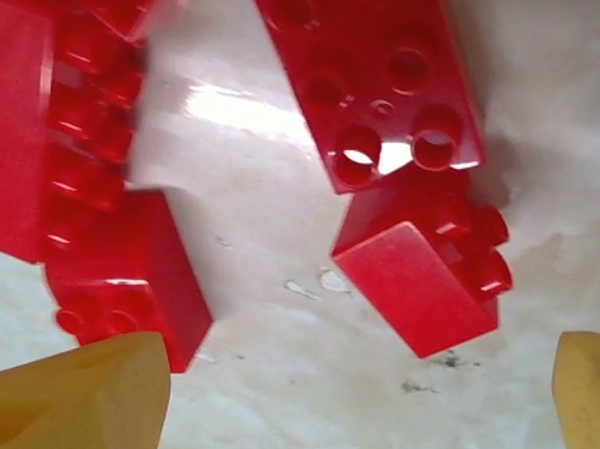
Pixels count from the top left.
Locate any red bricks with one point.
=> <68, 9>
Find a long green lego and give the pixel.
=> Long green lego not visible.
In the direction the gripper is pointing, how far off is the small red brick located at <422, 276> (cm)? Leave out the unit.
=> 1.8
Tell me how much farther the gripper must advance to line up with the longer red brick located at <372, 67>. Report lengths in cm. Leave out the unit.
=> 2.9
